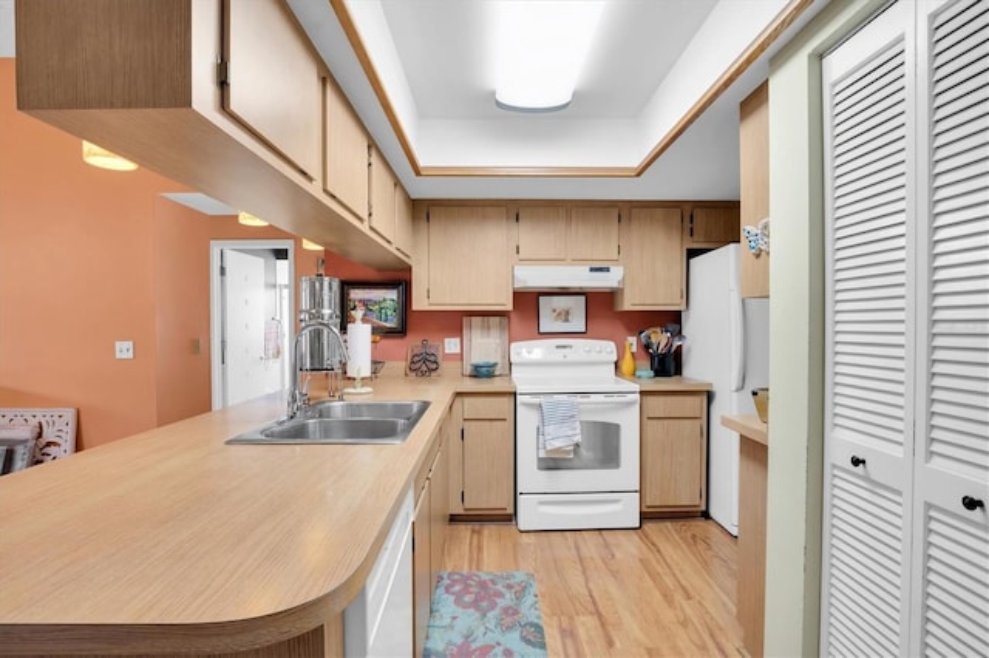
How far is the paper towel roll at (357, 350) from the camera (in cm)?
256.8
